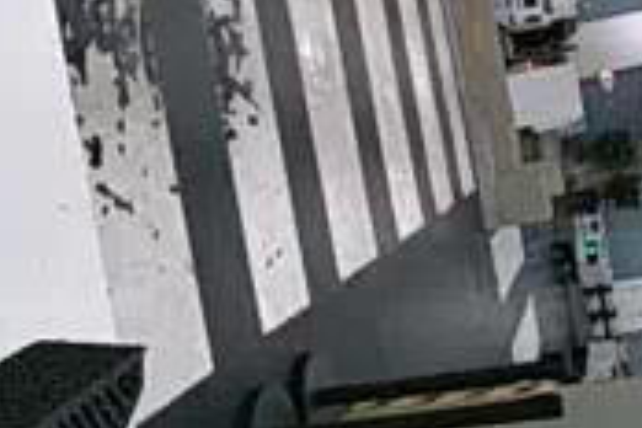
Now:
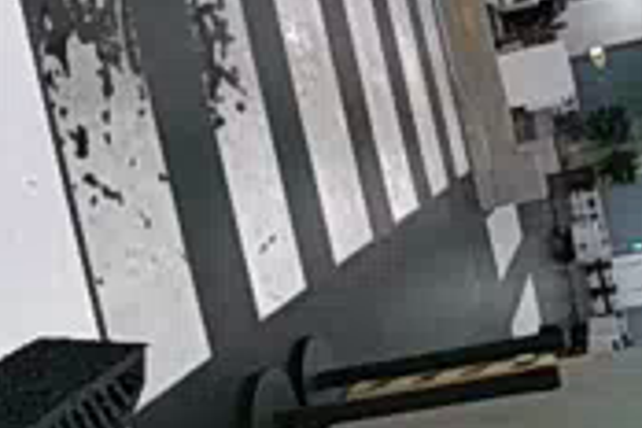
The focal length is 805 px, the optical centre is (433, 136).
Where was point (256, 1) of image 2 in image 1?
[272, 15]
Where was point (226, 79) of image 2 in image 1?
[240, 92]
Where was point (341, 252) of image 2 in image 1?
[345, 268]
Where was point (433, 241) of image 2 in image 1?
[436, 260]
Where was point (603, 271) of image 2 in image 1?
[603, 295]
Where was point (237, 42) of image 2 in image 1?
[252, 55]
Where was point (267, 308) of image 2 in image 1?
[271, 322]
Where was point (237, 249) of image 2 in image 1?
[244, 262]
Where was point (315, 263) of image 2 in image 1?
[320, 279]
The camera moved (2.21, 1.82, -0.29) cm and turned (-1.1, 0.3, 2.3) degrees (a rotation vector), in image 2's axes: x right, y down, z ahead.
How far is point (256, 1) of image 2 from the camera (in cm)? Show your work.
Same point in image 1: (272, 15)
Lens distortion: small
Corrected for the turn = (272, 15) rotated by (1.1, -0.3, -2.3) degrees = (262, 6)
Parallax in x = 262 - 256 = 6 px, too small to triangulate
Depth by eye ≈ 299.8 cm
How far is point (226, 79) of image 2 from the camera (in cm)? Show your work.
Same point in image 1: (240, 92)
Lens distortion: small
Corrected for the turn = (240, 92) rotated by (1.1, -0.3, -2.3) degrees = (233, 84)
Parallax in x = 233 - 226 = 7 px, too small to triangulate
Depth by eye ≈ 264.0 cm
